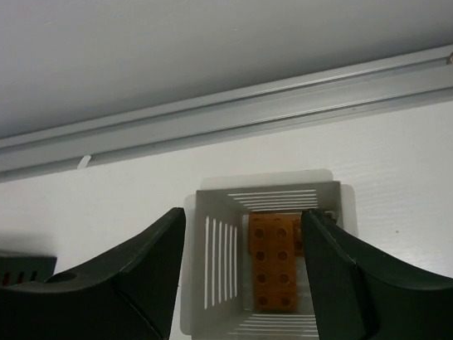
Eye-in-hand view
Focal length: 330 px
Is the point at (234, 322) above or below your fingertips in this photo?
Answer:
below
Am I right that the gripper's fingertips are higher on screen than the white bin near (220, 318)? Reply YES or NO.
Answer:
YES
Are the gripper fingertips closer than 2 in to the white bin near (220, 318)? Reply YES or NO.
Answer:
NO
